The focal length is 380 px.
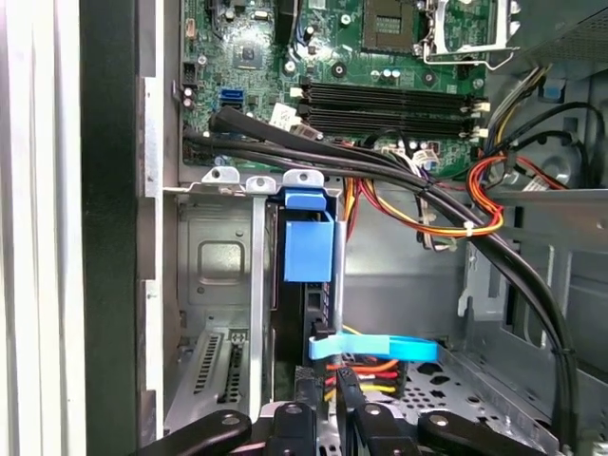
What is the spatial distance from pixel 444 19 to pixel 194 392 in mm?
326

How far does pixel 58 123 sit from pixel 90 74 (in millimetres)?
198

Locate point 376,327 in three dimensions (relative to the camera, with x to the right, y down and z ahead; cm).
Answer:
(6.5, 8.5, 33.8)

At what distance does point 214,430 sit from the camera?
0.323 ft

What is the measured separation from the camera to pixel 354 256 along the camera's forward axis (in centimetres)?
33.0

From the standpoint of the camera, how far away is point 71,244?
296 mm

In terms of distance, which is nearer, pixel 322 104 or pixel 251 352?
pixel 251 352

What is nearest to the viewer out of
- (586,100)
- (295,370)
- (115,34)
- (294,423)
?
(294,423)

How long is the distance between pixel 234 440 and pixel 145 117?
114 millimetres

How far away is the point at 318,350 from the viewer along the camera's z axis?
0.157 metres

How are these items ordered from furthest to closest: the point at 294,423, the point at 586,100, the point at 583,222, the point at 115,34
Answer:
the point at 586,100 > the point at 583,222 > the point at 115,34 > the point at 294,423

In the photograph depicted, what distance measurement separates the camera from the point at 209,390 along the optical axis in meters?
0.210

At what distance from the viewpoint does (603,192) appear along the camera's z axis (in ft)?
0.650

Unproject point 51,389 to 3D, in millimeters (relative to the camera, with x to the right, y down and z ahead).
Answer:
(-207, 129, 304)

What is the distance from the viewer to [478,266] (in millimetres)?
280

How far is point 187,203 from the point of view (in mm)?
305

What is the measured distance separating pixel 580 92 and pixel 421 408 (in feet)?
1.017

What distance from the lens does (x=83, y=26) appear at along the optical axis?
5.06 inches

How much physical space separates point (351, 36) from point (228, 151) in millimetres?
146

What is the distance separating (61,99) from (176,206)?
11.9 cm

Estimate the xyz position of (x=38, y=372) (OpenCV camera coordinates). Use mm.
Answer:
(-216, 114, 301)

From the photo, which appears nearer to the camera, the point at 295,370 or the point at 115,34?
the point at 115,34

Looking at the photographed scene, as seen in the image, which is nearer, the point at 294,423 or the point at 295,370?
the point at 294,423
